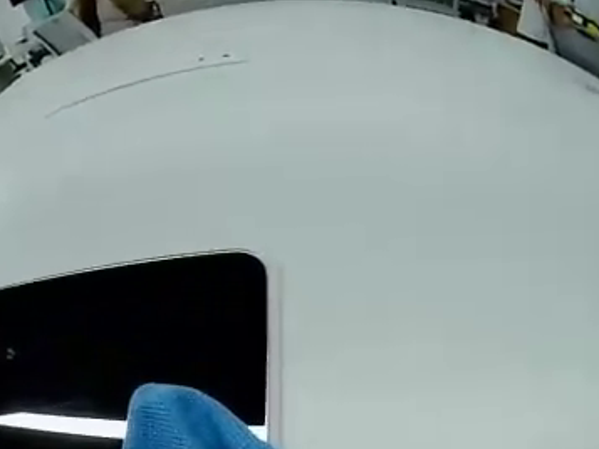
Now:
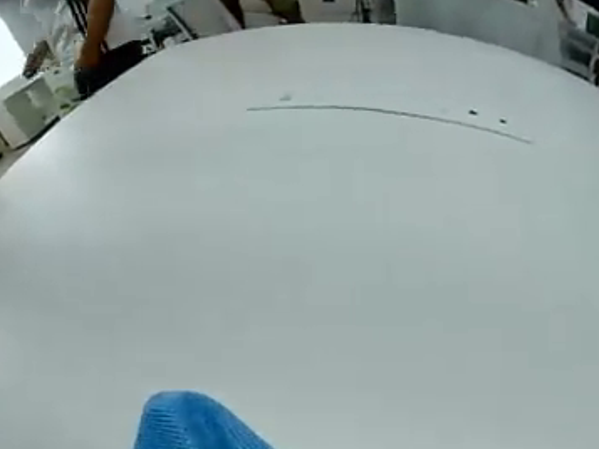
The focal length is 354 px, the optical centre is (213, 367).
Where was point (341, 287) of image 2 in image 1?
[49, 193]
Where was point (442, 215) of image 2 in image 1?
[127, 131]
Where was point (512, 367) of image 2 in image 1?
[140, 186]
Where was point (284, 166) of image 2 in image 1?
[46, 144]
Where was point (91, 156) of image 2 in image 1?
out of view
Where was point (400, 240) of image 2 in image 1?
[91, 156]
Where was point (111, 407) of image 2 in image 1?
out of view
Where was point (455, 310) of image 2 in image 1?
[109, 176]
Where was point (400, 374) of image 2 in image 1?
[65, 218]
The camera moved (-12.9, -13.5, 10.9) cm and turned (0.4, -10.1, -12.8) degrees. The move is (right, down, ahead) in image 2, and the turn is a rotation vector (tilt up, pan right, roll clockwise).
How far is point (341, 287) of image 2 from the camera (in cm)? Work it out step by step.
Same point in image 1: (49, 193)
Lens distortion: too large to triangulate
Estimated depth ~ 17.5 cm
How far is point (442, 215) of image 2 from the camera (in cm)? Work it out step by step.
Same point in image 1: (127, 131)
Lens distortion: too large to triangulate
Estimated depth ~ 17.7 cm
